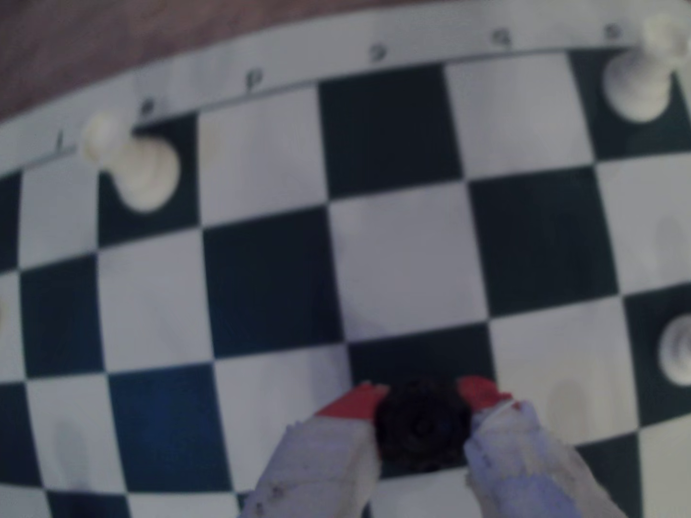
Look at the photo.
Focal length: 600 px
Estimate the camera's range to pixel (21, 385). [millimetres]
166 mm
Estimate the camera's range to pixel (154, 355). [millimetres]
161 mm
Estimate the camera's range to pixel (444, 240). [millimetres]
155 mm
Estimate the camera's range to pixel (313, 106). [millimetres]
167 mm
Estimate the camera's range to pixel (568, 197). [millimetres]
153 mm
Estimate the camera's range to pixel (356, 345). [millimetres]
154 mm
